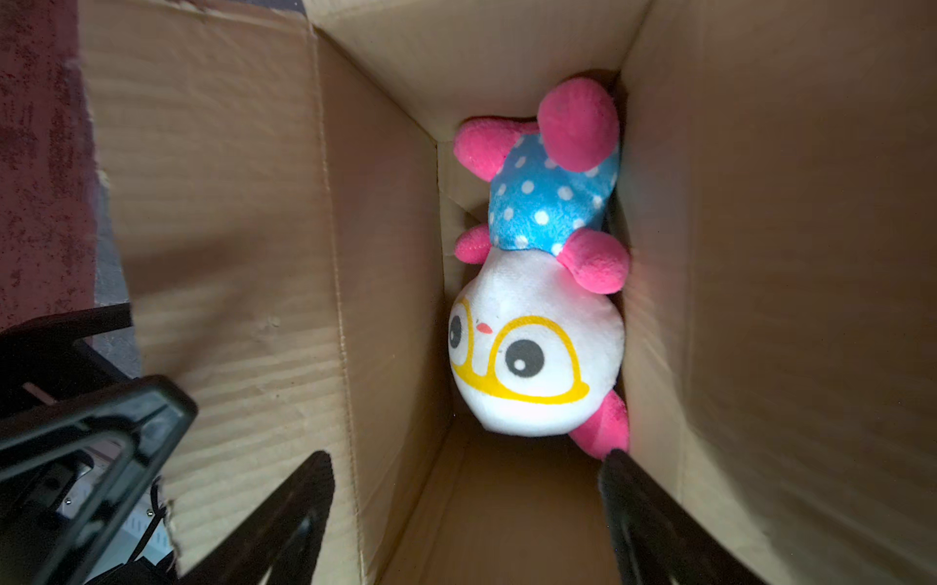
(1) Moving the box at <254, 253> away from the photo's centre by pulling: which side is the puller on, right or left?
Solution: left
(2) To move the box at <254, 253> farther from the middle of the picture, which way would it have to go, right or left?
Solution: left
